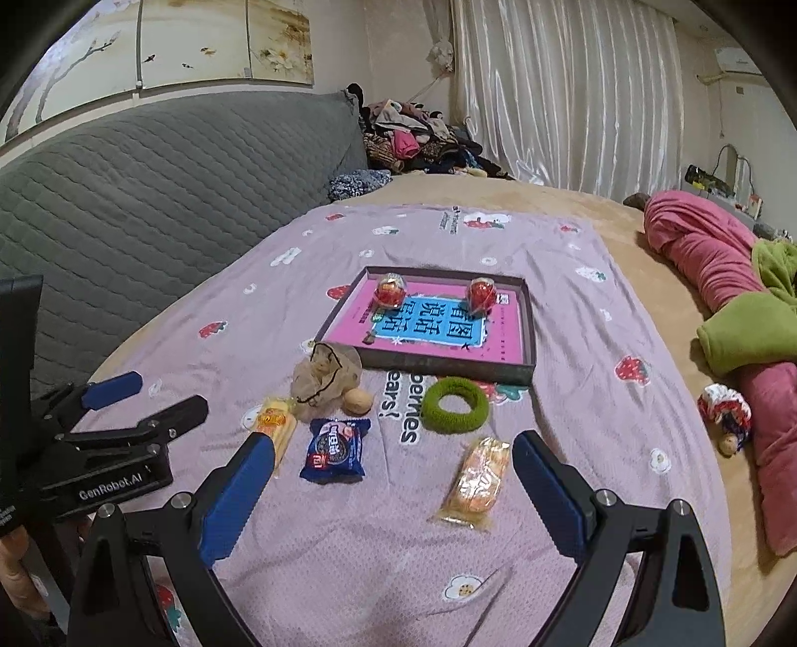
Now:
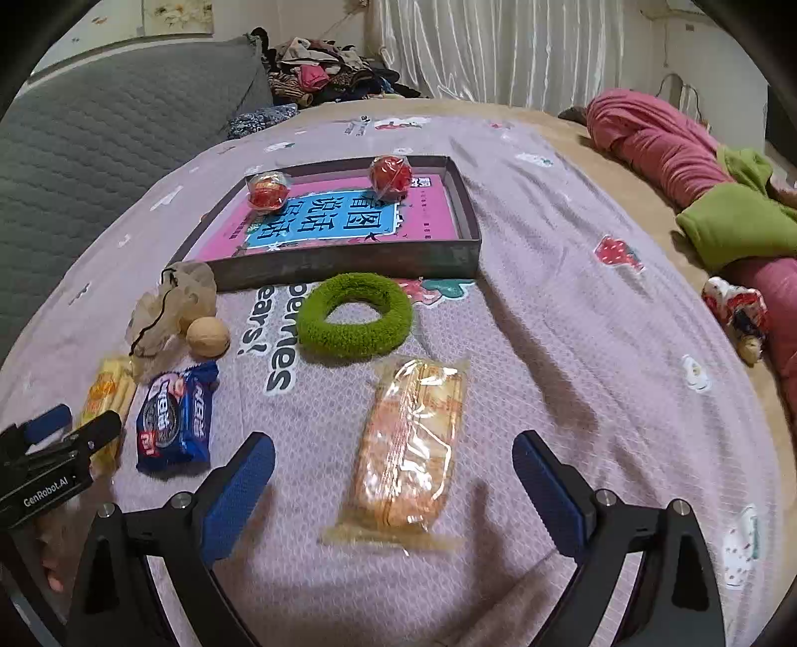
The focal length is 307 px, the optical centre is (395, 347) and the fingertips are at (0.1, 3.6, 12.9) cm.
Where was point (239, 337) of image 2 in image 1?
[379, 404]
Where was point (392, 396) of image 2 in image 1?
[476, 454]
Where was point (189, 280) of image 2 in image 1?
[347, 361]
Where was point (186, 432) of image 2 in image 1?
[354, 458]
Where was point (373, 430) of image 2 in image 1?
[466, 468]
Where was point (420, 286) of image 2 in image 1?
[494, 389]
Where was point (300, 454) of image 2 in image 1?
[422, 477]
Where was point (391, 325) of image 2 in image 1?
[477, 416]
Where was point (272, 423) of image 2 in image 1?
[405, 459]
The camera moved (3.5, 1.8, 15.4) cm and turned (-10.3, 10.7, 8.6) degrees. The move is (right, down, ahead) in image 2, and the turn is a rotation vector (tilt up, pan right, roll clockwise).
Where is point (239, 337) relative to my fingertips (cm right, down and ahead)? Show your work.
Same point in image 1: (379, 404)
Lens distortion: too large to triangulate
Depth ≈ 21.4 cm
Right of the camera ≈ -12.0 cm
Down from the camera ≈ -0.8 cm
Offset = (right, down, depth) − fingertips = (-12.0, -0.8, 21.4) − (0.1, 3.6, 12.9) = (-12.1, -4.4, 8.5) cm
Between the fingers? no
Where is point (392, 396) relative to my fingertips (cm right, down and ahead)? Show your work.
Same point in image 1: (476, 454)
Lens distortion: too large to triangulate
Depth ≈ 13.7 cm
Right of the camera = (x − centre x) × depth ÷ focal length = (392 − 395) × 13.7 ÷ 307 = -0.1 cm
Down from the camera = (y − centre y) × depth ÷ focal length = (396 − 347) × 13.7 ÷ 307 = 2.2 cm
Offset = (right, down, depth) − fingertips = (-0.1, 2.2, 13.7) − (0.1, 3.6, 12.9) = (-0.2, -1.4, 0.8) cm
Between the fingers? maybe
